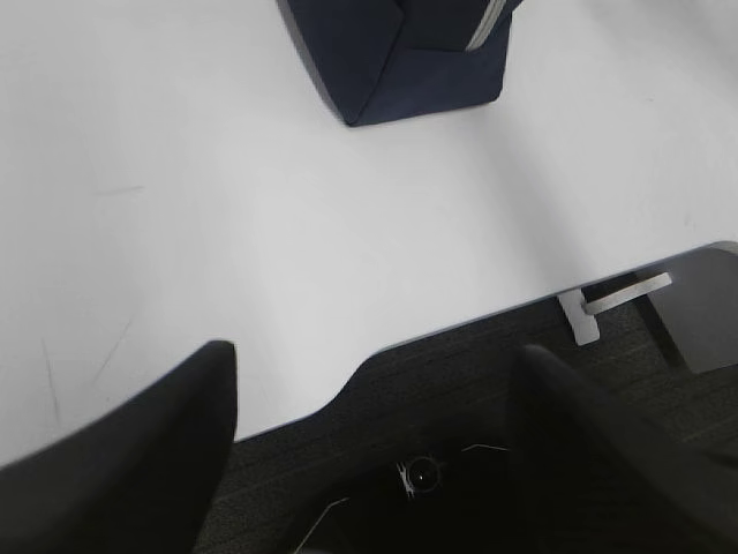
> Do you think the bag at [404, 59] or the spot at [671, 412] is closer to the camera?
Going with the bag at [404, 59].
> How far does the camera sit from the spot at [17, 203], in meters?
Looks like 0.368 meters.
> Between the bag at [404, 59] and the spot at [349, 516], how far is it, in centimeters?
Looks like 89.3 centimeters.
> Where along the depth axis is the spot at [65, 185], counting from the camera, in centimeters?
Close to 37.8 centimeters.
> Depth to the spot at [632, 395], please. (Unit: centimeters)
Somewhere near 122.4 centimeters.
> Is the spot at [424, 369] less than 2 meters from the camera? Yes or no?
Yes.
